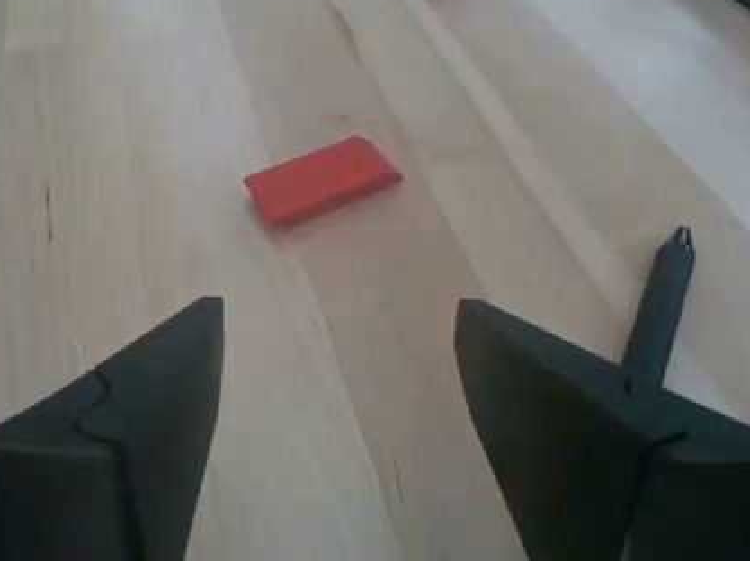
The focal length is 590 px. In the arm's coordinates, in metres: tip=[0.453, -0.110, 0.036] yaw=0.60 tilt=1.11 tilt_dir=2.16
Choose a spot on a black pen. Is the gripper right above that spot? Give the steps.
Black pen: pixel (655, 302)
Spot straight below the gripper: (332, 439)
Error right in the image ≈ 0.091 m
Error up in the image ≈ 0.037 m
Image right, in the arm's axes = (cos(yaw), sin(yaw)) = (cos(0.60), sin(0.60)) = (0.825, 0.565)
Image up, in the arm's axes = (-sin(yaw), cos(yaw)) = (-0.565, 0.825)
Move = error right × image right + error up × image up = 0.091 × (0.825, 0.565) + 0.037 × (-0.565, 0.825) = (0.054, 0.082) m
New position = tip + move = (0.453, -0.110) + (0.054, 0.082) = (0.507, -0.028) m
Length of the move = √(0.054² + 0.082²) = 0.098 m
Lined up (within 0.02 m)? 0.098 ≥ 0.02, so no
